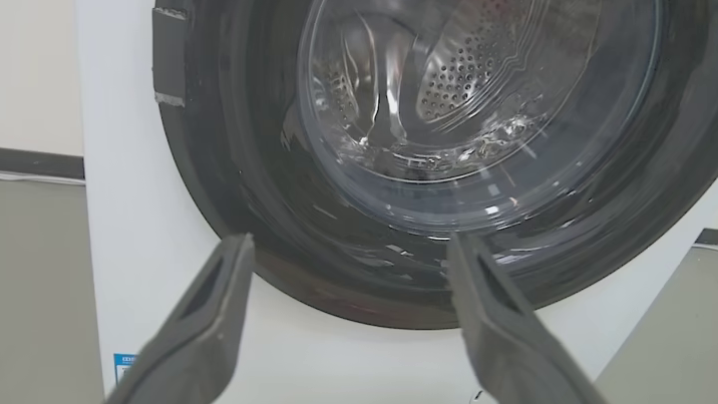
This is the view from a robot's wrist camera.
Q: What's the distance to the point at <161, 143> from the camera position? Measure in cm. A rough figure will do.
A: Around 35 cm.
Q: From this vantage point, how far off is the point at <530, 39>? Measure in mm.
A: Close to 412 mm.
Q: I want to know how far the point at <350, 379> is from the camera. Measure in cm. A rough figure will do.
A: It's roughly 54 cm from the lens.
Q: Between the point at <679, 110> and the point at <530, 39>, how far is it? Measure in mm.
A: That's roughly 143 mm.
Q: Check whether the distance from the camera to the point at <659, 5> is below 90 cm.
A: yep
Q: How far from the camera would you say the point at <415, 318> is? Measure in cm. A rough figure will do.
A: Depth: 47 cm.
